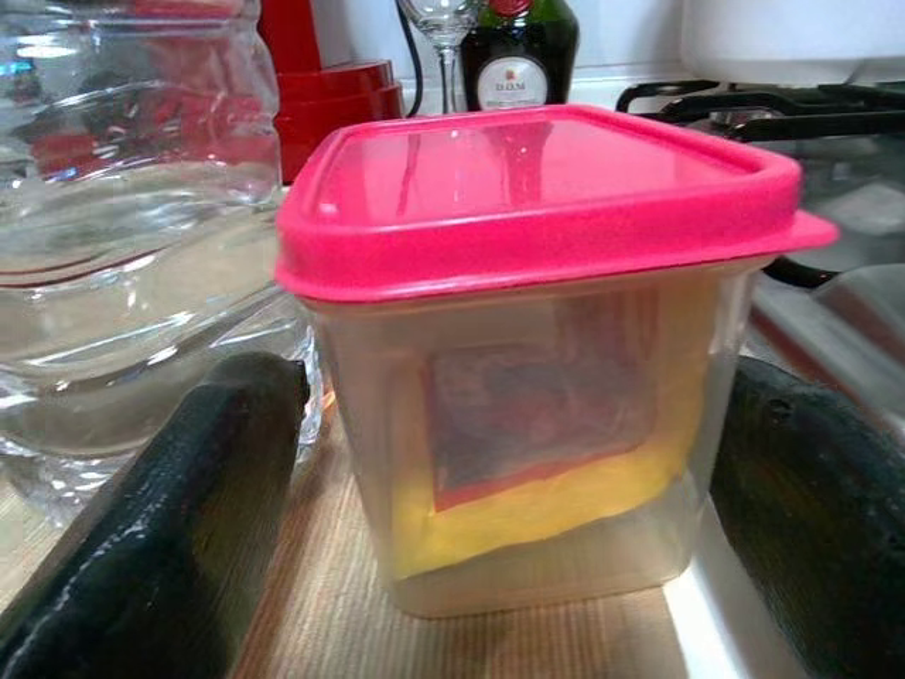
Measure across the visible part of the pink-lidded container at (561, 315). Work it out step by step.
True span ≈ 9.6 cm
Edges: (541, 107), (590, 596)
Apparent span = √((590 − 541)² + (596 − 107)²) = 491 px
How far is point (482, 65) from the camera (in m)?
0.425
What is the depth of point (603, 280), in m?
0.061
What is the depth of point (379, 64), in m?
0.420
